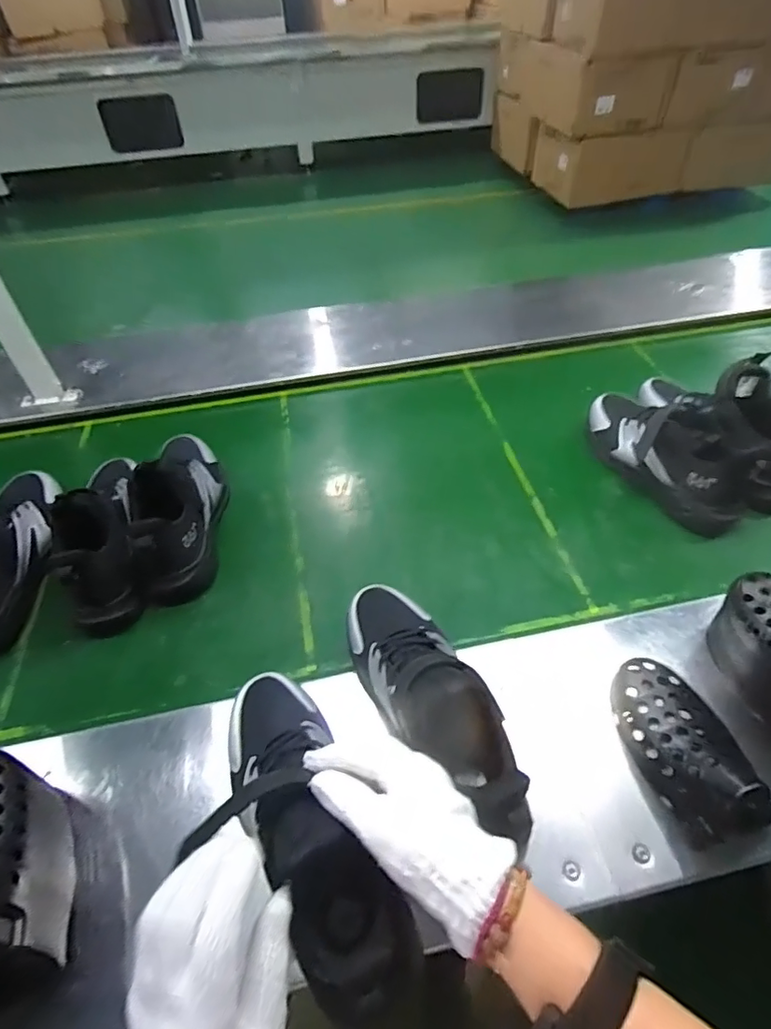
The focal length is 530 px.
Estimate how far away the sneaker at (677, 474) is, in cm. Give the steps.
Edge pixels: (600, 395), (746, 516)
Physical span across the line of sight: about 25.9 cm
Span in the image = sqrt((746 - 600)^2 + (516 - 395)^2) = 190 px
Depth = focal length * physical span / span in the image = 530 * 25.9 / 190 = 72.2 cm
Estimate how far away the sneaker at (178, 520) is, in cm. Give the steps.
Edge pixels: (178, 435), (178, 605)
Physical span across the line of sight: about 22.4 cm
Span in the image = 605 - 435 = 170 px
Depth = focal length * physical span / span in the image = 530 * 22.4 / 170 = 69.8 cm
